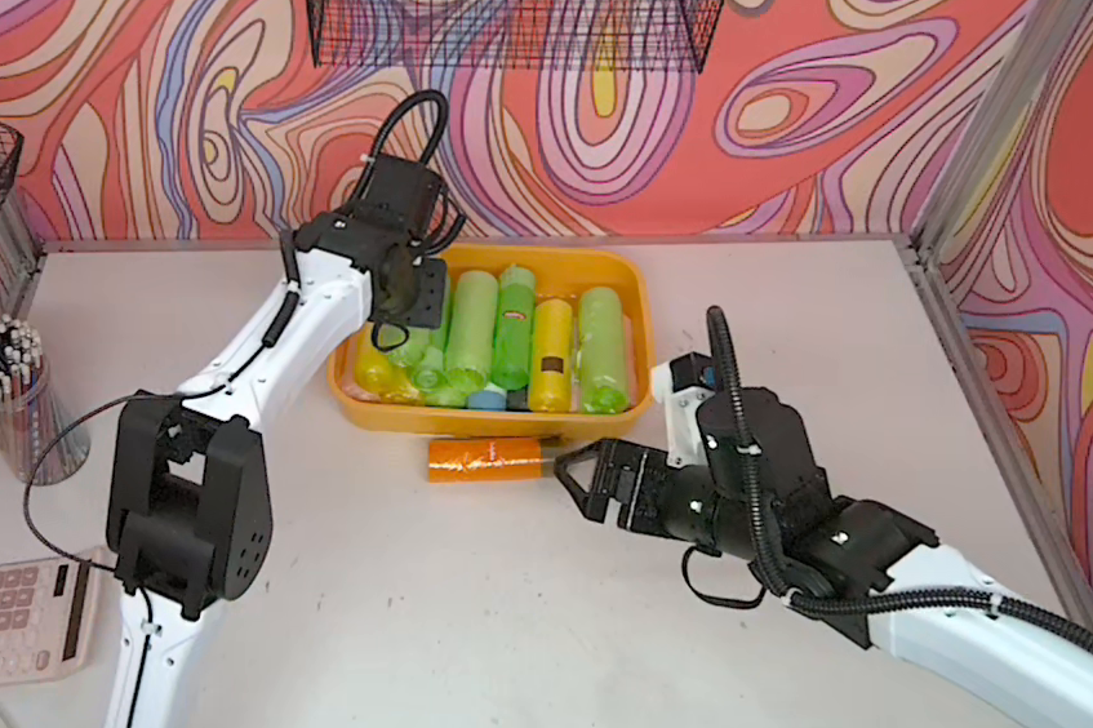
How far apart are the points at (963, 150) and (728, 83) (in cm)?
32.9
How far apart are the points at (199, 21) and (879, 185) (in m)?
0.859
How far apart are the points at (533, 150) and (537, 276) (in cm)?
16.9
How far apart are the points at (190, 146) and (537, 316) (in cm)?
47.3
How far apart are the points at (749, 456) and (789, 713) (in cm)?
38.5
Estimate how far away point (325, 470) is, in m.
1.030
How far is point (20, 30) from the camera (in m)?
1.019
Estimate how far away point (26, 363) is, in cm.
88.7
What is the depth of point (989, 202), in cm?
114.8
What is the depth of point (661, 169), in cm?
118.5
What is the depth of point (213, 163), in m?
1.163
